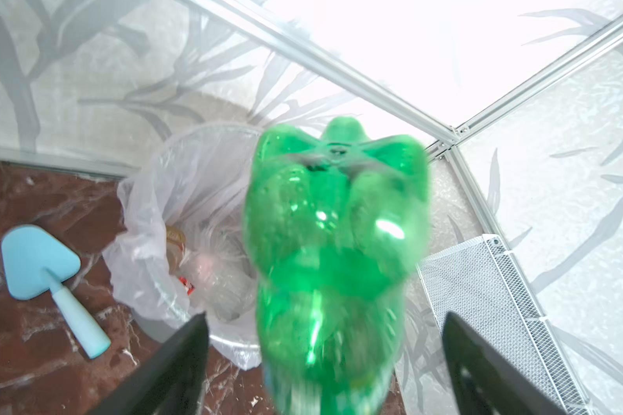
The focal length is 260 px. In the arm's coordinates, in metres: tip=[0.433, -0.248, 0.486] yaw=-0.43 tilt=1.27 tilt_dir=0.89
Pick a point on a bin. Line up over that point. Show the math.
Bin: at (141, 210)
Spot straight below the gripper: (110, 401)
Error right in the picture ≈ -0.068 m, ignoring height (the point only appears right of the landing spot because of the viewpoint)
Error up in the picture ≈ 0.119 m
Picture right, in the arm's axes = (cos(yaw), sin(yaw)) = (cos(-0.43), sin(-0.43)) = (0.909, -0.417)
Picture up, in the arm's axes = (-sin(yaw), cos(yaw)) = (0.417, 0.909)
Move = error right × picture right + error up × picture up = -0.068 × (0.909, -0.417) + 0.119 × (0.417, 0.909) = (-0.012, 0.137) m
New position = tip + move = (0.433, -0.248) + (-0.012, 0.137) = (0.421, -0.111) m
Distance to move = √((-0.012)² + 0.137²) = 0.138 m
Lined up already (within 0.02 m)? 0.138 ≥ 0.02, so no
